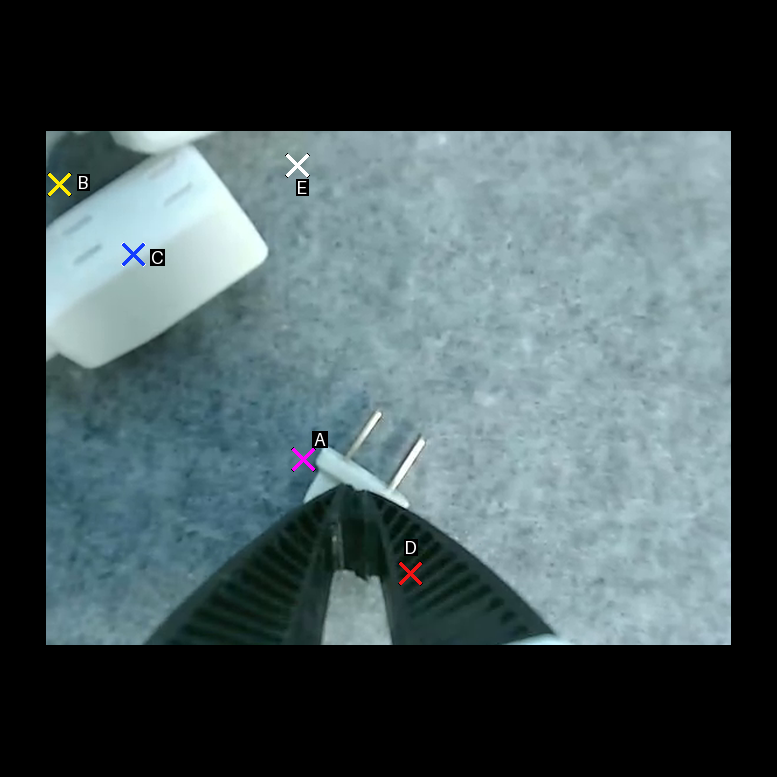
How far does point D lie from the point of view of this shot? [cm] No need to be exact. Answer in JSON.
{"estimate_cm": 10}
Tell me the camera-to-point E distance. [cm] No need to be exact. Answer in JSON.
{"estimate_cm": 14}
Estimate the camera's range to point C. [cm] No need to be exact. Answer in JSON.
{"estimate_cm": 11}
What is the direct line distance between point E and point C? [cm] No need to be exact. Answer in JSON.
{"estimate_cm": 5}
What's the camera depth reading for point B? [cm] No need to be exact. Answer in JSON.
{"estimate_cm": 14}
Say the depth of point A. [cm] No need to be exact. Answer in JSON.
{"estimate_cm": 13}
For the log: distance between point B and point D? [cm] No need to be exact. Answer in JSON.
{"estimate_cm": 13}
